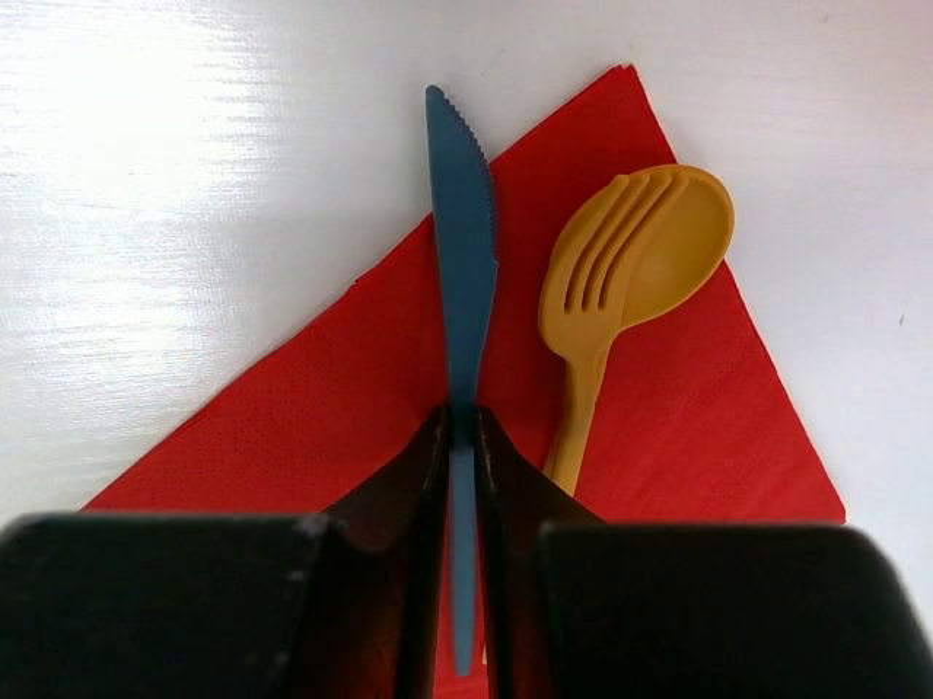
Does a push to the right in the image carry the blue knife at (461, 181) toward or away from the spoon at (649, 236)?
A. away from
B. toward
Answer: B.
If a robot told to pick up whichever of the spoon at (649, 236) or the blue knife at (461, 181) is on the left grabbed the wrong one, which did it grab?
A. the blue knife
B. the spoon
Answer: B.
